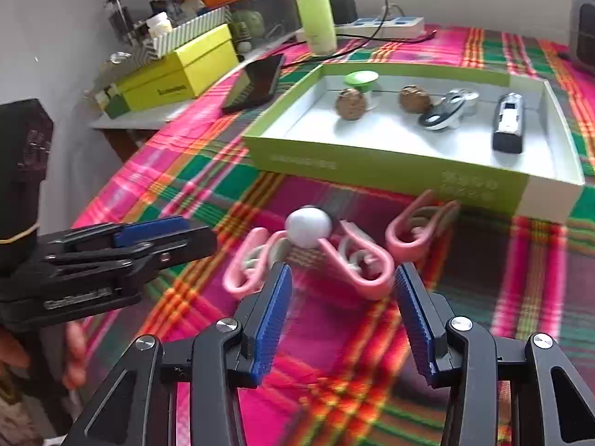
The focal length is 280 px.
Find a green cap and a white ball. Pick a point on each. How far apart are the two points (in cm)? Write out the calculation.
Green cap: pixel (361, 78), depth: about 25.3 cm
White ball: pixel (308, 232), depth: about 15.8 cm
Difference in the image plane: about 13.9 cm
Depth difference = 25.3 - 15.8 = 9.5 cm
Straight-line distance = sqrt(difference in the image plane^2 + depth difference^2) = sqrt(13.9^2 + 9.5^2) = 16.8 cm
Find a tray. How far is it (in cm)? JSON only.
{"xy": [389, 167], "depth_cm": 17.0}
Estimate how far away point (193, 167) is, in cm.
26.9
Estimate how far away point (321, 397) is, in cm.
10.9
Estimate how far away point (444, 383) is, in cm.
6.4
